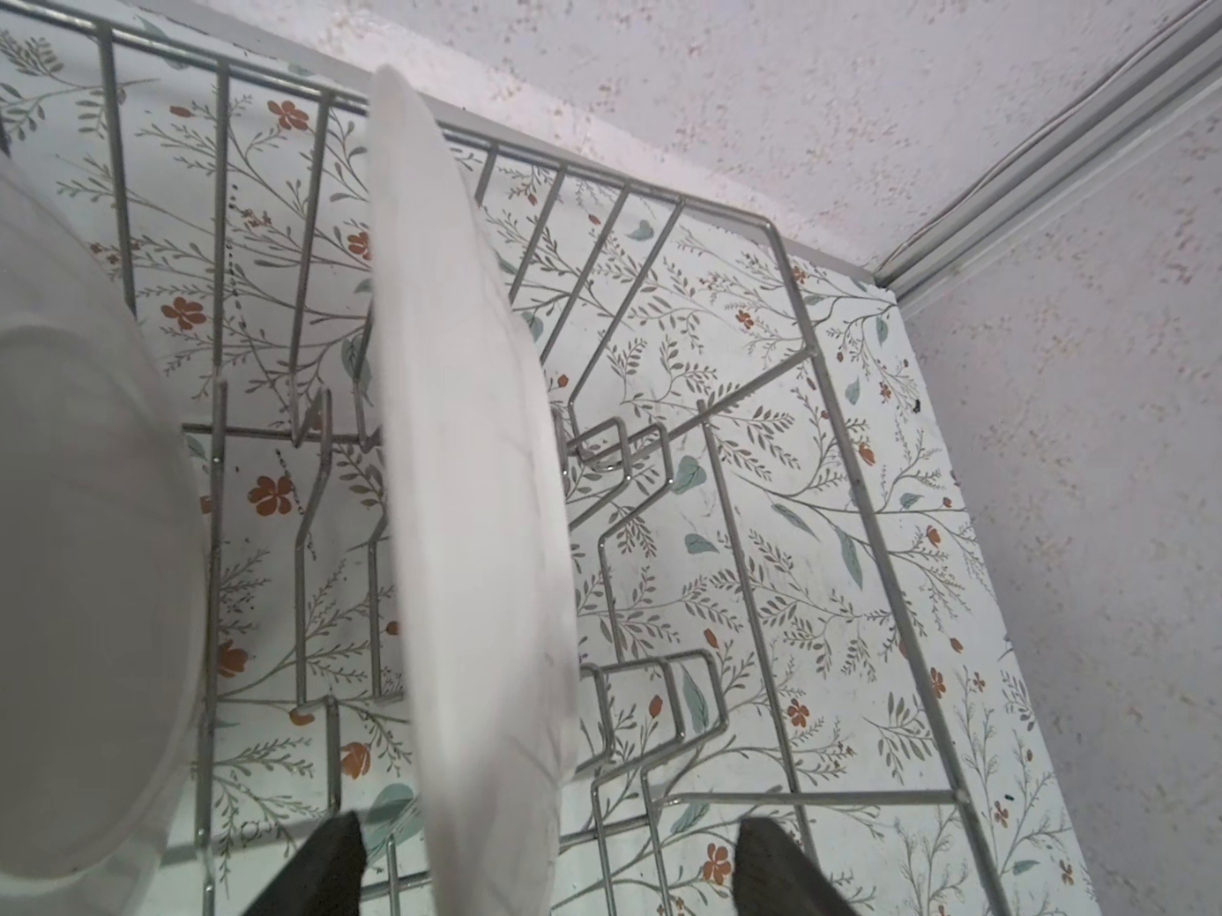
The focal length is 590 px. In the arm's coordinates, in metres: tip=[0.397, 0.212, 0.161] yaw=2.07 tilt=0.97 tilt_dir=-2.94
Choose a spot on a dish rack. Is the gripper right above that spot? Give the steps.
Dish rack: at (649, 460)
Where the gripper would land: (390, 830)
Gap right in the image ≈ 0.126 m
Gap up in the image ≈ 0.172 m
Image right, in the arm's axes = (cos(yaw), sin(yaw)) = (cos(2.07), sin(2.07)) = (-0.479, 0.878)
Image up, in the arm's axes = (-sin(yaw), cos(yaw)) = (-0.878, -0.479)
Move = gap right × image right + gap up × image up = 0.126 × (-0.479, 0.878) + 0.172 × (-0.878, -0.479) = (-0.211, 0.028) m
New position = tip + move = (0.397, 0.212) + (-0.211, 0.028) = (0.186, 0.240) m
Length of the move = √((-0.211)² + 0.028²) = 0.213 m
Lined up (within 0.02 m)? 0.213 ≥ 0.02, so no
